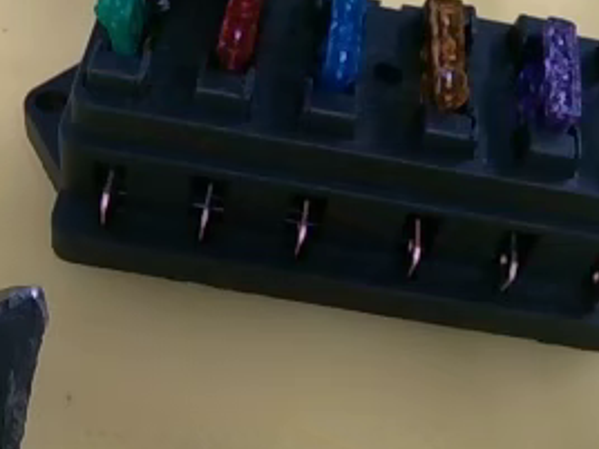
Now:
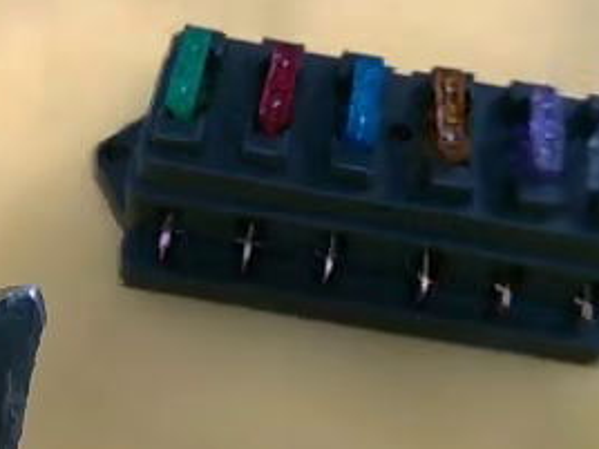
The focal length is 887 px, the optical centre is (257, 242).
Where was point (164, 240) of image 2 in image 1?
[105, 202]
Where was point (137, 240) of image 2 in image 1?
[73, 202]
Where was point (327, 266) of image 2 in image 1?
[300, 235]
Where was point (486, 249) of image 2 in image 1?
[490, 212]
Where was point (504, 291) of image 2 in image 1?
[510, 263]
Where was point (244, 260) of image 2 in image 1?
[202, 227]
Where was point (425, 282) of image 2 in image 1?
[417, 253]
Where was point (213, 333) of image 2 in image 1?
[166, 314]
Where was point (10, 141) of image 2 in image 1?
out of view
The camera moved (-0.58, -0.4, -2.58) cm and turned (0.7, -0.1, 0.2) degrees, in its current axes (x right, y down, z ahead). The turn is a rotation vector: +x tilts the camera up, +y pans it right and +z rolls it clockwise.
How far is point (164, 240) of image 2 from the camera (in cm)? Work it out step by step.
Same point in image 1: (105, 202)
Lens distortion: small
Without the rotation = (105, 202) rotated by (-0.7, 0.1, -0.2) degrees = (107, 213)
Parallax in x = 107 - 164 = -57 px
Pixels from centre = 107 - 257 = -150 px
Depth = (focal length * move right - pixels from centre * move ahead) / parallax = (887 * (-0.58) - (-150) * (-2.58)) / (-57) = (-514.46 - 387) / (-57) = -901.46 / (-57) = 15.8 cm
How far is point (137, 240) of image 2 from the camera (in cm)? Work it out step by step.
Same point in image 1: (73, 202)
Lens distortion: small
Without the rotation = (73, 202) rotated by (-0.7, 0.1, -0.2) degrees = (75, 214)
Parallax in x = 75 - 137 = -62 px
Pixels from centre = 75 - 257 = -182 px
Depth = (focal length * move right - pixels from centre * move ahead) / parallax = (887 * (-0.58) - (-182) * (-2.58)) / (-62) = (-514.46 - 469.56) / (-62) = -984.02 / (-62) = 15.9 cm
